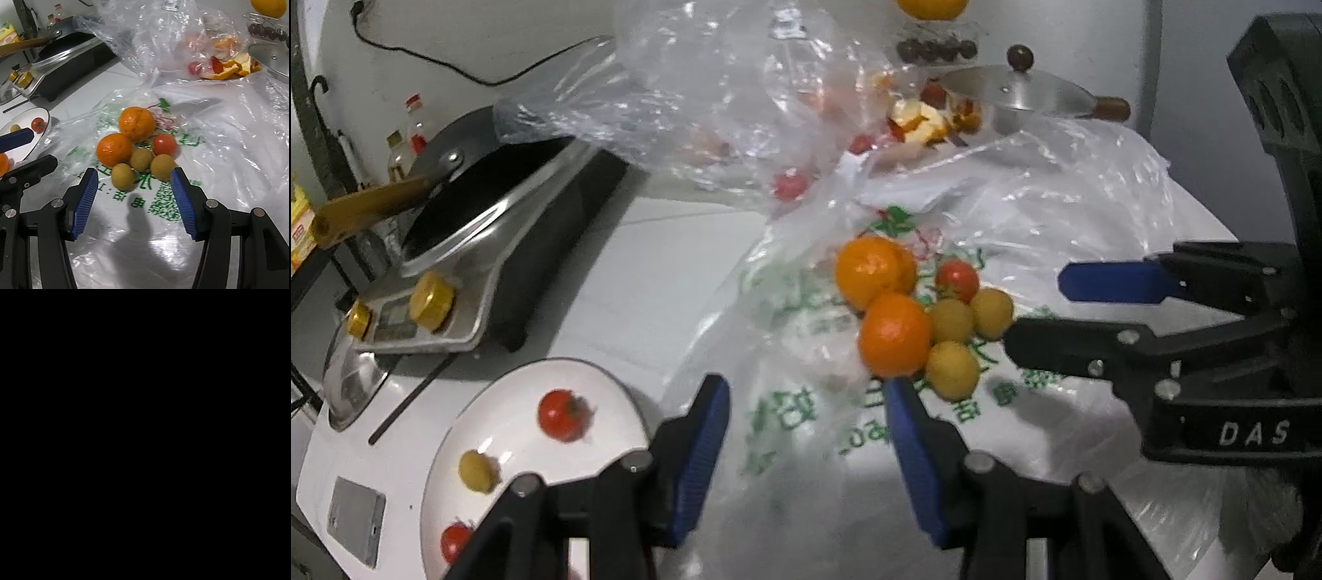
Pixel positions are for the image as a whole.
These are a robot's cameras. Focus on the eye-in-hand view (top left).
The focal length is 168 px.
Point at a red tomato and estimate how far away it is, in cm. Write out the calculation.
Position in the image: (164, 144)
Edge pixels: (152, 143), (177, 146)
Size in the image = √((177 − 152)² + (146 − 143)²) = 25 px
True size ≈ 2.8 cm
Distance = focal length × true size / size in the image = 168 × 2.8 / 25 = 18.8 cm
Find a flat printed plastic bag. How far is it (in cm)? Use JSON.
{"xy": [163, 194], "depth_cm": 15.6}
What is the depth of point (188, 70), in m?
0.27
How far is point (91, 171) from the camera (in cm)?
10.9
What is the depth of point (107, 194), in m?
0.17
